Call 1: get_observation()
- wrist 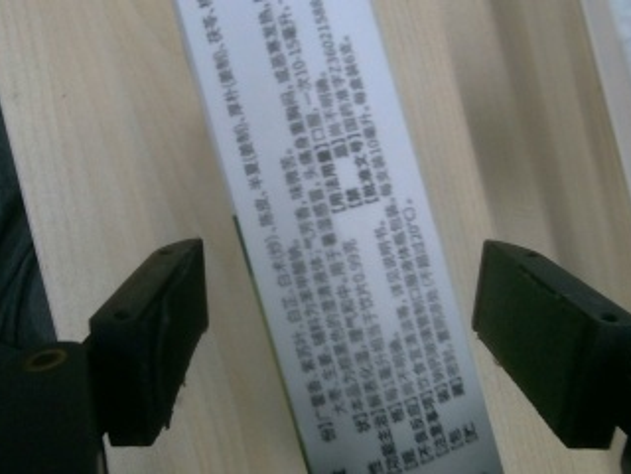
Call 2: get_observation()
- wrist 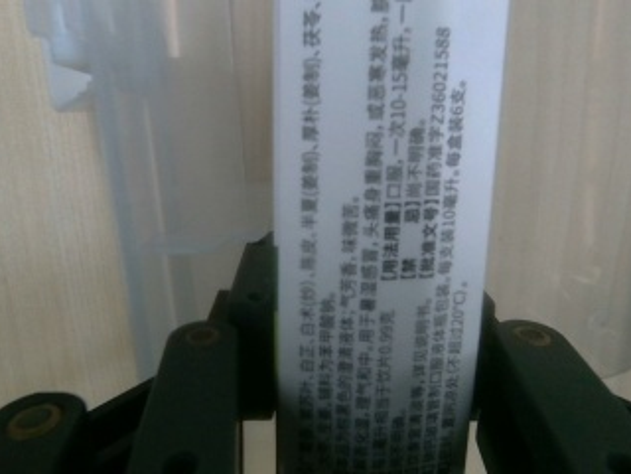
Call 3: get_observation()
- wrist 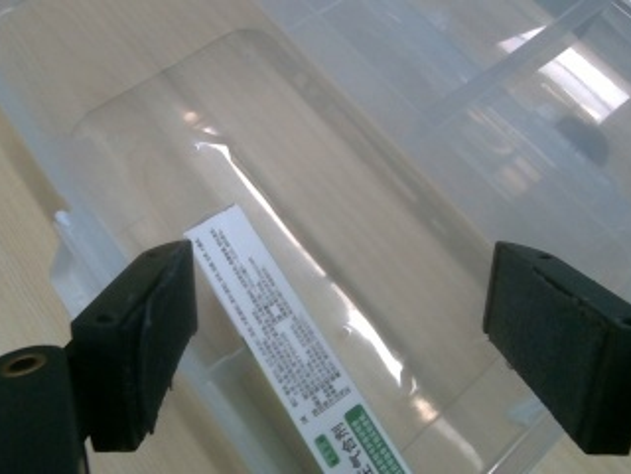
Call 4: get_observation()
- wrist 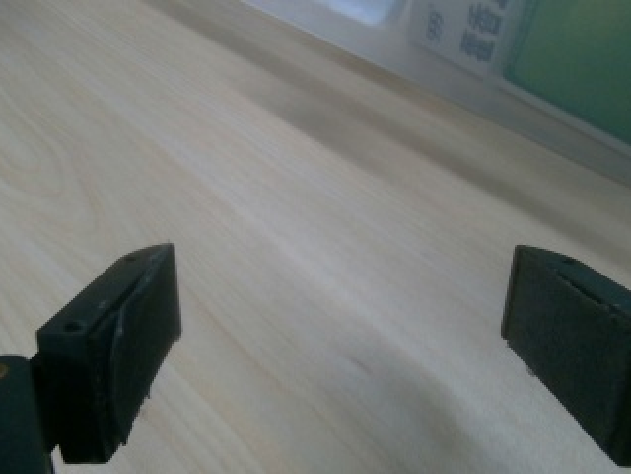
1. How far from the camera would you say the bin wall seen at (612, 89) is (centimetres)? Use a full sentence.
Measured from the camera, the bin wall seen at (612, 89) is 16.0 cm away.
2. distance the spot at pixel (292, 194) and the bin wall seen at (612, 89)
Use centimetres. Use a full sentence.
The spot at pixel (292, 194) and the bin wall seen at (612, 89) are 12.6 cm apart.
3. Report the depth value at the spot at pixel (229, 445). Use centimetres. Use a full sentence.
The camera is separated from the spot at pixel (229, 445) by 13.6 cm.
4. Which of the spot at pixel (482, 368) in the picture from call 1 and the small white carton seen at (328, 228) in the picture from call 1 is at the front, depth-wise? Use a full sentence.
The spot at pixel (482, 368) in the picture from call 1 and the small white carton seen at (328, 228) in the picture from call 1 differ in depth, and the closer of them is the small white carton seen at (328, 228) in the picture from call 1.
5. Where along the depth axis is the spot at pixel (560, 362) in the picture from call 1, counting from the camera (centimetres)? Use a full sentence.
Seen from the camera, the spot at pixel (560, 362) in the picture from call 1 lies at a depth of 7.3 cm.
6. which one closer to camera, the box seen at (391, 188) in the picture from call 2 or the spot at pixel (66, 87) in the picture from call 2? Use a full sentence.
In the comparison between the box seen at (391, 188) in the picture from call 2 and the spot at pixel (66, 87) in the picture from call 2, the closer to the camera is the box seen at (391, 188) in the picture from call 2.
